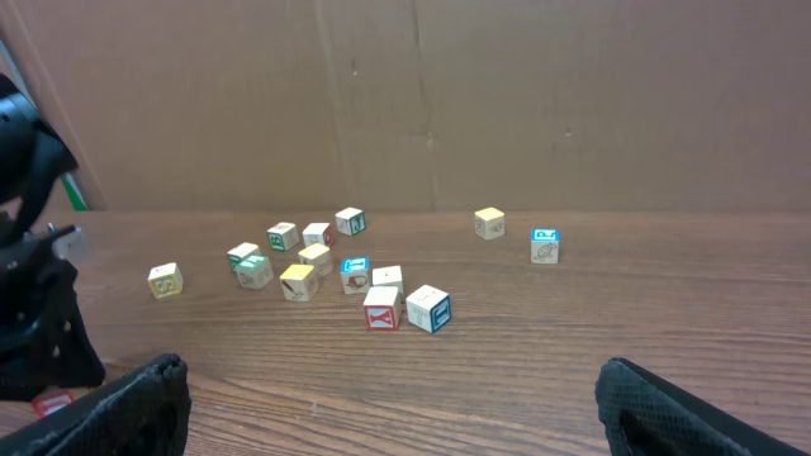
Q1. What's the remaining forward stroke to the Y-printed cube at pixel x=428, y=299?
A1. about 25.2 cm

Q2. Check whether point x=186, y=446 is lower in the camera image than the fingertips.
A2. yes

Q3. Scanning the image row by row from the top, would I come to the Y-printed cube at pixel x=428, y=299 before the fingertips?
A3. yes

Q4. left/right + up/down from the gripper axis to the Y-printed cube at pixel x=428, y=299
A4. right 2.4 cm; down 15.2 cm

